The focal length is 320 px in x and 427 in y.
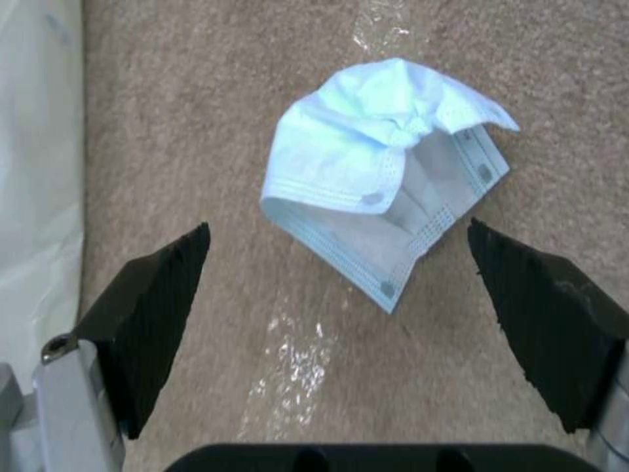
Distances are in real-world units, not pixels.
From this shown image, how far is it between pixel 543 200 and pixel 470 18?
7.9 cm

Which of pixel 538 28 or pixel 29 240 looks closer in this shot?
pixel 538 28

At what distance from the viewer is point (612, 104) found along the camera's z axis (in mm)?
153

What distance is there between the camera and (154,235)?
20.5 cm

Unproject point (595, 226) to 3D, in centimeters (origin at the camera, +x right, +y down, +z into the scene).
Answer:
(13.8, -0.4, 15.7)

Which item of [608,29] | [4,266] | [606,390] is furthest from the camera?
[4,266]

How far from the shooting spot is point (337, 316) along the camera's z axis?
185mm

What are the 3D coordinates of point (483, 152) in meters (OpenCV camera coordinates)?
(0.086, -0.032, 0.162)

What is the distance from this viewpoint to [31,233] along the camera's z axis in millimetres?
189

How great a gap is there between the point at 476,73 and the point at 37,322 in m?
0.277

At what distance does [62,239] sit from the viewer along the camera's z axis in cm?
20.2

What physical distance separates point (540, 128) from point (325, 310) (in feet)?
0.434

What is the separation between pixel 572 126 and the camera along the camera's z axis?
157mm

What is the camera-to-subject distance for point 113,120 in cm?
20.6

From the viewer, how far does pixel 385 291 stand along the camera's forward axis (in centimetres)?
17.1

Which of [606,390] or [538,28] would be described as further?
[538,28]

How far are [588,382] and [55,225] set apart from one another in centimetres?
25.9
